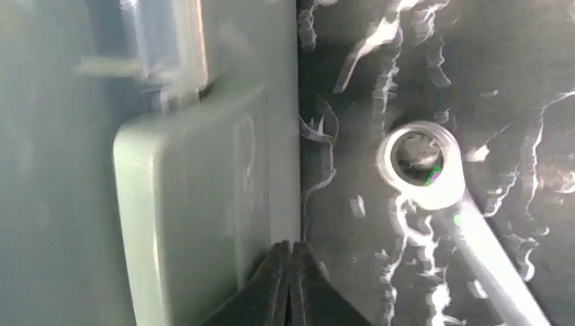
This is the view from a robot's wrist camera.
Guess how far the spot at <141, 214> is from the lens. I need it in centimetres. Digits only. 8.6
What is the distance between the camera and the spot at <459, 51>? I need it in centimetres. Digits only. 18.9
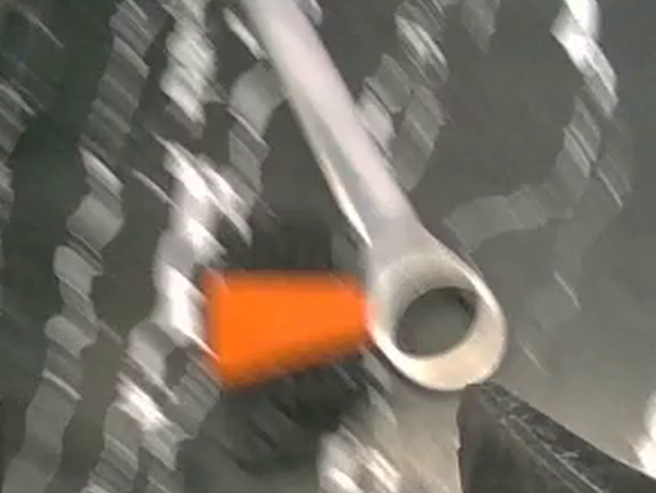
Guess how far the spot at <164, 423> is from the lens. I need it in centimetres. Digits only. 29.8
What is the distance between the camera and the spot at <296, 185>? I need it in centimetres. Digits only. 31.7
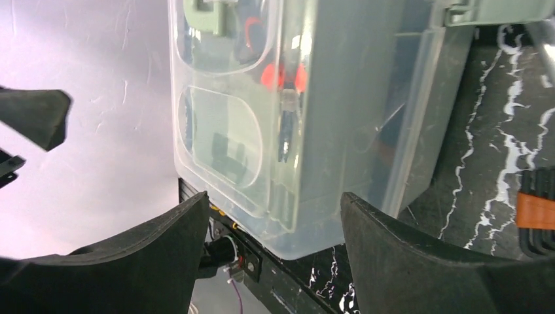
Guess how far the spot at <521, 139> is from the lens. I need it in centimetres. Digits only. 24.4
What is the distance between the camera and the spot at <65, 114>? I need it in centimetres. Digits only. 25.3
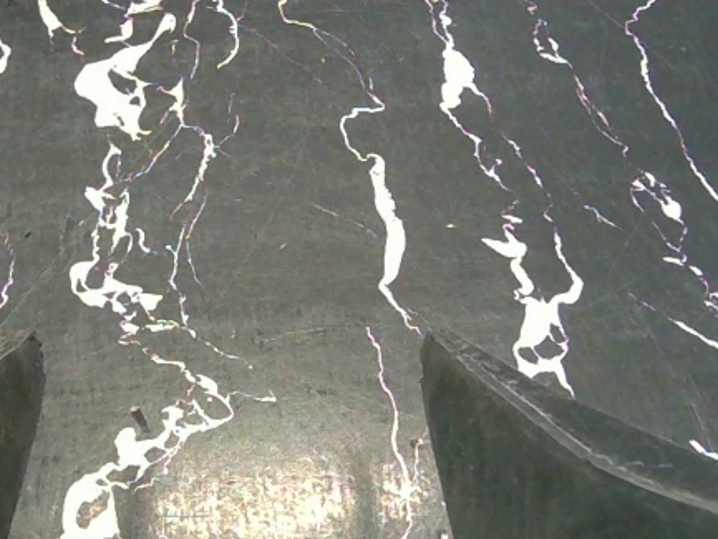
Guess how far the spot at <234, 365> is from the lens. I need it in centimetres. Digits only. 21.5
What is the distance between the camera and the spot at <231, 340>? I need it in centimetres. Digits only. 21.8
